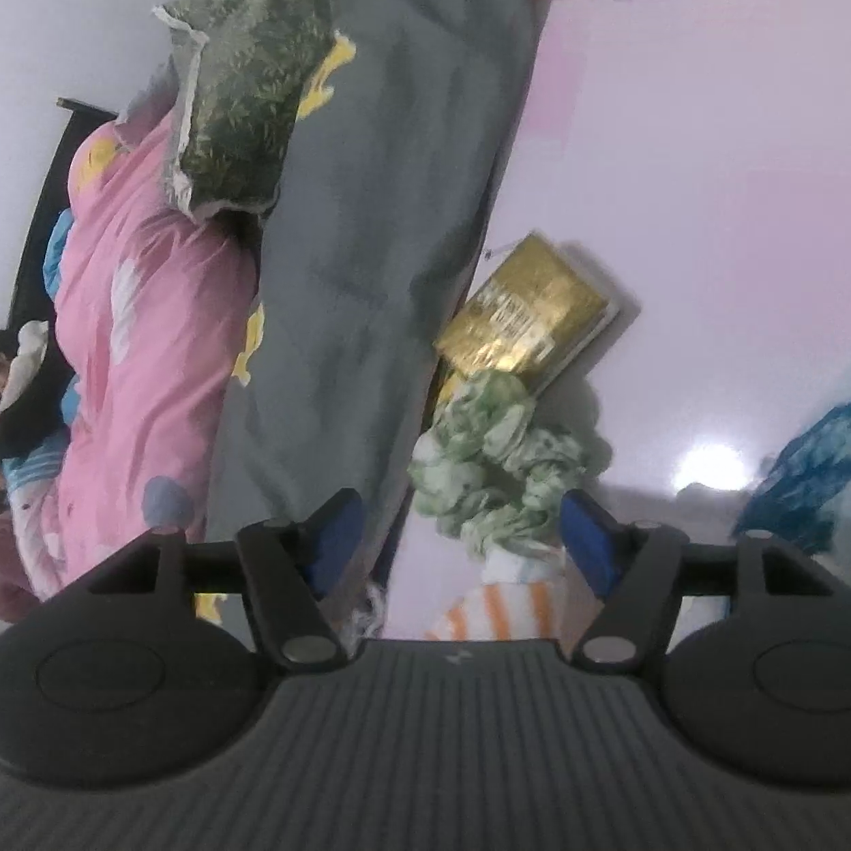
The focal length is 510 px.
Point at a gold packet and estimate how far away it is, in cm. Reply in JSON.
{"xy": [533, 314], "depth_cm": 23.0}
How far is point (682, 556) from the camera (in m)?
0.081
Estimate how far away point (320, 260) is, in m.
0.293
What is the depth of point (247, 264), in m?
0.439
